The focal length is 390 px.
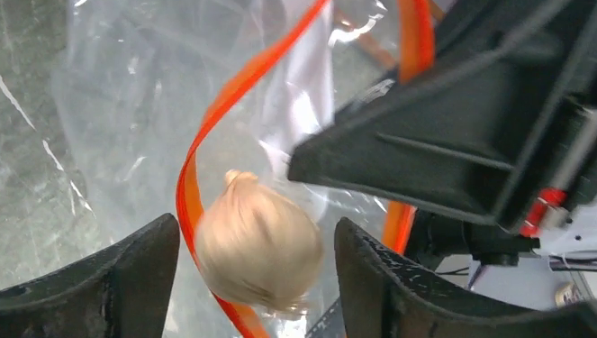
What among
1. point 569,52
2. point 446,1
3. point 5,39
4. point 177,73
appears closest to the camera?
point 569,52

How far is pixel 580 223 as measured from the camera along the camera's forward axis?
0.424 metres

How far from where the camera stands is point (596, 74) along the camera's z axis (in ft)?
0.414

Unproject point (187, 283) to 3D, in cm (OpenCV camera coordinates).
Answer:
(-10.9, 11.3, 37.4)

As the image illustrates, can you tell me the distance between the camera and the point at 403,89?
13.6 centimetres

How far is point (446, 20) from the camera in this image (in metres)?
0.149

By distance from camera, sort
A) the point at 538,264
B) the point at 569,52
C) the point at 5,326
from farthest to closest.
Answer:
the point at 538,264 → the point at 569,52 → the point at 5,326

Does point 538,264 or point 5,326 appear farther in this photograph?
point 538,264

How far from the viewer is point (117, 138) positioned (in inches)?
14.20

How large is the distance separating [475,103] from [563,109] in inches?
0.99

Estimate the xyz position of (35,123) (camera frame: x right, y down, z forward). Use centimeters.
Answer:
(-23.0, -4.0, 32.3)

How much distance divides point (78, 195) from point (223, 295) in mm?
247

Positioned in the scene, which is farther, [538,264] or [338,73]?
[538,264]

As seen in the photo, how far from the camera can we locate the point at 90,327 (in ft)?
0.236

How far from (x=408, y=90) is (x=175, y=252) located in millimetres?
99

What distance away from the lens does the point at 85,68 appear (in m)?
0.355

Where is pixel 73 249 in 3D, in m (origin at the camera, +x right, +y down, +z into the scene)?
(-0.196, 0.070, 0.322)

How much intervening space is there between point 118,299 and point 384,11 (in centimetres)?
62.5

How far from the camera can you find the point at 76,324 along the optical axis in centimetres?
6.7

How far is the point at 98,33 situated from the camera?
36.7 cm

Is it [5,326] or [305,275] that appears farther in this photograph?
[305,275]

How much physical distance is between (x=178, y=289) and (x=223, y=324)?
0.061m

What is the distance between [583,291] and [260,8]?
85.7 cm
